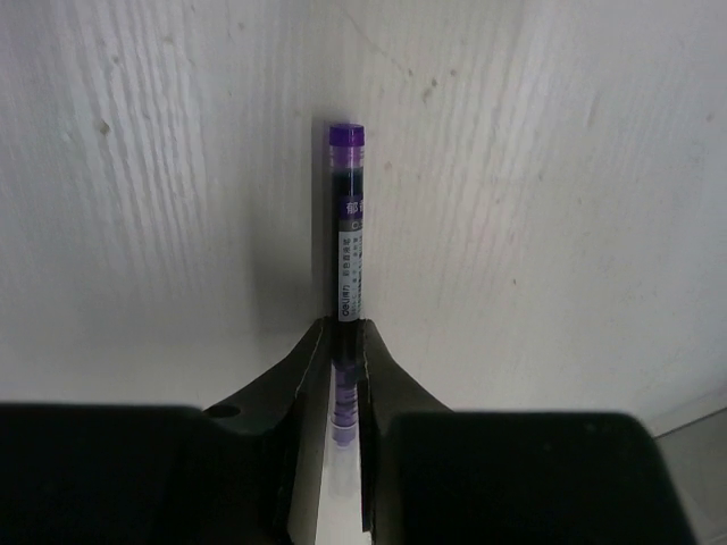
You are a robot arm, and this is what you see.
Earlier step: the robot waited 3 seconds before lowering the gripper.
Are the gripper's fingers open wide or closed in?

The gripper is nearly closed, with its fingertips close together around the slim object.

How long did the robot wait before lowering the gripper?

The robot waited 3 seconds.

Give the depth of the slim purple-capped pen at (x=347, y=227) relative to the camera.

128 millimeters

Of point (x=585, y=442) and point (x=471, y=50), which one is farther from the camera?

Point (x=471, y=50)

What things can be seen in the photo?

A pen, gripper fingers, a pale surface

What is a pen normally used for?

Writing or drawing

